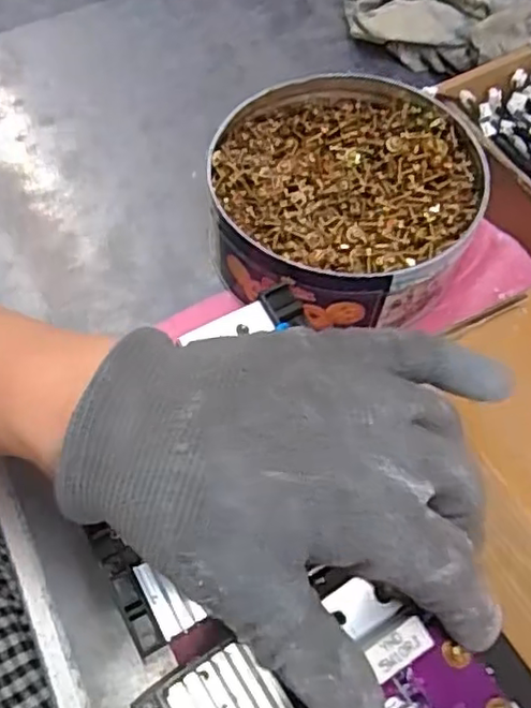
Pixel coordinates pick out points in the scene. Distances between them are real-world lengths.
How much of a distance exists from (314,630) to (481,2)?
444 millimetres

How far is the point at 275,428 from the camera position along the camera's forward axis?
19.2cm

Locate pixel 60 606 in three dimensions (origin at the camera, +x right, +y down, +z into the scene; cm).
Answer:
(-9.6, 11.8, 31.7)

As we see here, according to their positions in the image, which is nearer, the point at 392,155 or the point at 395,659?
the point at 395,659

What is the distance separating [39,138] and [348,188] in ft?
0.723

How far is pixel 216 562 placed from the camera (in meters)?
0.190

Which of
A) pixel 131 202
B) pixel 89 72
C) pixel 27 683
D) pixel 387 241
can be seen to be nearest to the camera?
pixel 27 683

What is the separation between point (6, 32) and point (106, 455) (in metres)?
0.446

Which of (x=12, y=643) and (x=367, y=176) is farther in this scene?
(x=367, y=176)

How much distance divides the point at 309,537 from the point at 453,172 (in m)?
0.271

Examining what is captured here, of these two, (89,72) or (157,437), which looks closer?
(157,437)

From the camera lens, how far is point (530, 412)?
0.305 meters

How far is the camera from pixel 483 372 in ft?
0.794

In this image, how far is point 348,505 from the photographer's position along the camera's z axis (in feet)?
0.596

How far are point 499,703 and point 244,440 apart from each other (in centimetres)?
11.6

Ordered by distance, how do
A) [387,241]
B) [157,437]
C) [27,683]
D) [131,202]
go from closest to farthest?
[157,437] → [27,683] → [387,241] → [131,202]

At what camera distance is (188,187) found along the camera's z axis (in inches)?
17.31

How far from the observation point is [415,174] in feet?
1.297

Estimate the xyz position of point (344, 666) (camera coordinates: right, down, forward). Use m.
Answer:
(0.022, 0.088, 0.199)

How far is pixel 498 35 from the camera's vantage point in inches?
18.12

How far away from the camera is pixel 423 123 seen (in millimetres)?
405

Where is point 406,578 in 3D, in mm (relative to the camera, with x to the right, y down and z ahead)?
(37, 61, 192)
